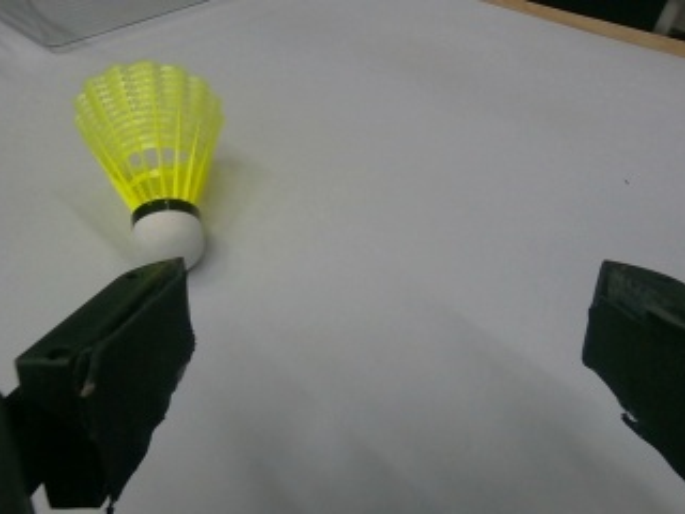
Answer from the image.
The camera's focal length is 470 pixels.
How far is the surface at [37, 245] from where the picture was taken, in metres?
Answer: 0.201 m.
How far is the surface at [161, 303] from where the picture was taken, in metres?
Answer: 0.079 m.
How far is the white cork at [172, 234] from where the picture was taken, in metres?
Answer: 0.178 m.
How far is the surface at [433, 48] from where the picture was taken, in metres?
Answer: 0.343 m.
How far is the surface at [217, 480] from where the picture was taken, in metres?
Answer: 0.137 m.
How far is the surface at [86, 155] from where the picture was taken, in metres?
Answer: 0.247 m.
